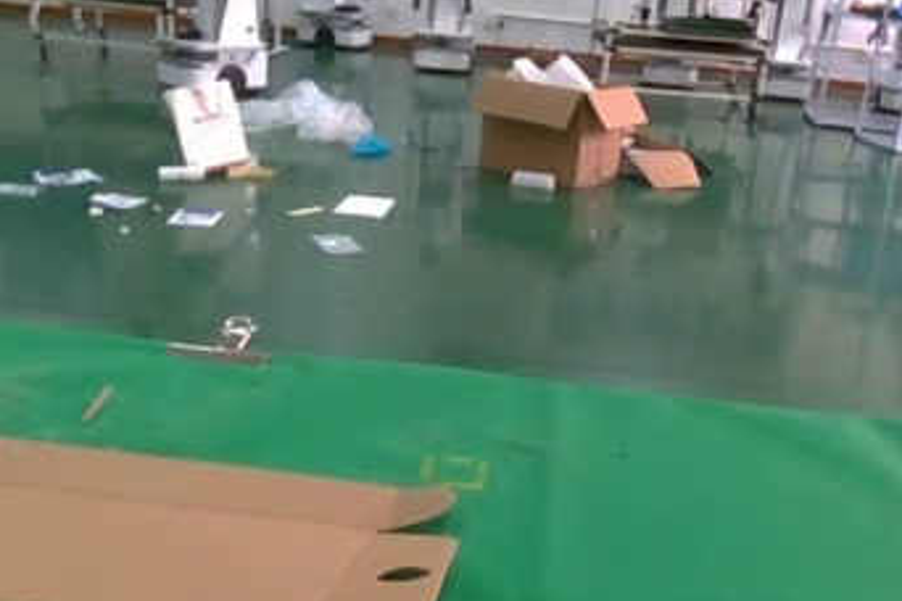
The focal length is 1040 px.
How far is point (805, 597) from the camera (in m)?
0.532
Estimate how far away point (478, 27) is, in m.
6.282
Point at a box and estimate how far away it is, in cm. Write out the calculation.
Location: (560, 133)
Edges: (483, 125), (622, 140)
Size in the image = √((622 - 483)² + (140 - 125)²) = 140 px
Physical size ≈ 56.7 cm
Depth = focal length · physical size / size in the image = 1040 · 56.7 / 140 = 421.2 cm
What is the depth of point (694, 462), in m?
0.656
